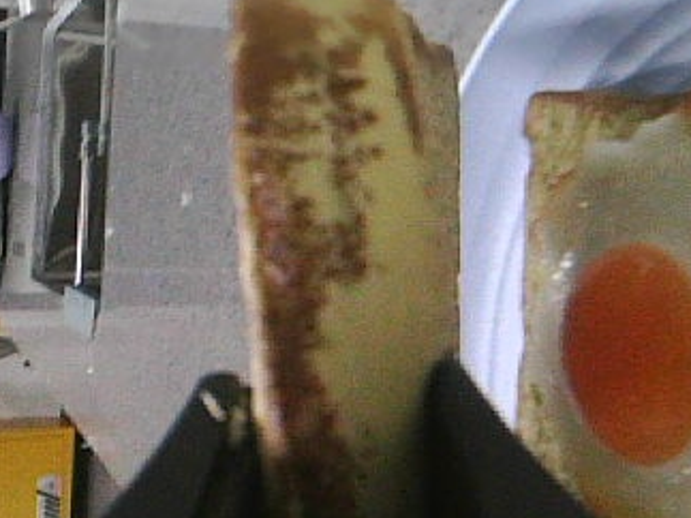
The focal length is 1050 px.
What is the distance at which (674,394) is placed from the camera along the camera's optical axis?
18.2 centimetres

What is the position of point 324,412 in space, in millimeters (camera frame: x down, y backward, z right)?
(14, -96, -2)

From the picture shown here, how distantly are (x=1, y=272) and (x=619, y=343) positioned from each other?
154.1 cm

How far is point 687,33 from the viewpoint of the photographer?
231mm

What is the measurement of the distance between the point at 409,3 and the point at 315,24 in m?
0.268

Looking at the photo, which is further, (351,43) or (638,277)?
(638,277)

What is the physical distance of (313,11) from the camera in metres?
0.098

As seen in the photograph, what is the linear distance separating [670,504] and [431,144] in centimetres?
10.6

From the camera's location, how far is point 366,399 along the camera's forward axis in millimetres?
96

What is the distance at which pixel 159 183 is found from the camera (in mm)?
689

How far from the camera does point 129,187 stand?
77.3 centimetres

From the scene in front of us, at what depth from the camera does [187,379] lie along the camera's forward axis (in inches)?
23.63

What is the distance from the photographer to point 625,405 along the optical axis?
0.638 ft

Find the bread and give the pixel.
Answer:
(332, 225)

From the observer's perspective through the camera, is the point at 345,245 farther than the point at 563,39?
No

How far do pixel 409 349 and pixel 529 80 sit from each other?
16.7 centimetres

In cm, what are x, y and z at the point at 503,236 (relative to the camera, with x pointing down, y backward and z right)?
(-0.6, -27.9, 4.2)

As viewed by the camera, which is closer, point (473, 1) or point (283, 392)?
point (283, 392)
